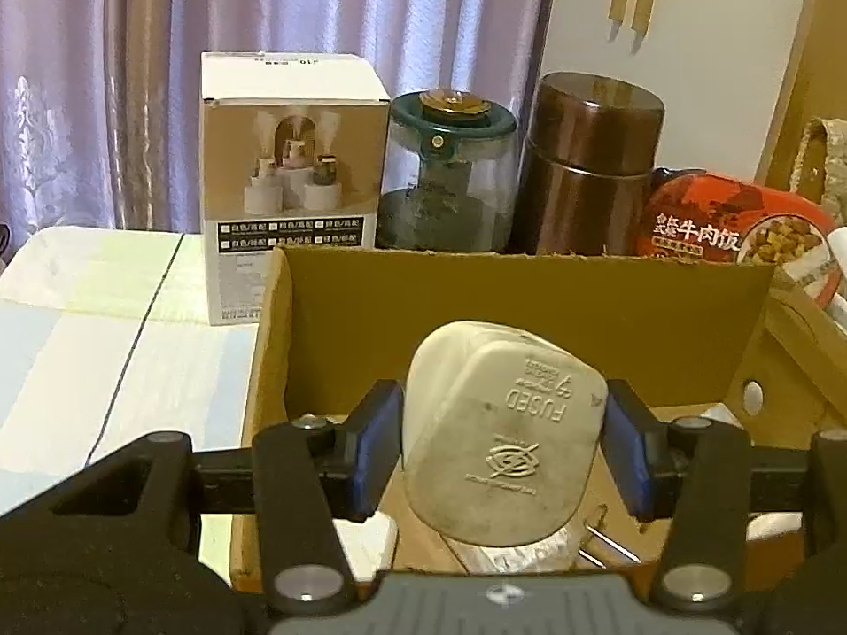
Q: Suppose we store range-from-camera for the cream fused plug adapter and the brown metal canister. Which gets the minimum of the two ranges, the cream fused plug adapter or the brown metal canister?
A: the cream fused plug adapter
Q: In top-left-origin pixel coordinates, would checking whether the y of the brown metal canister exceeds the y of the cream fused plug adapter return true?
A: no
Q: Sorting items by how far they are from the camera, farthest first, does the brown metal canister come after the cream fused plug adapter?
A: no
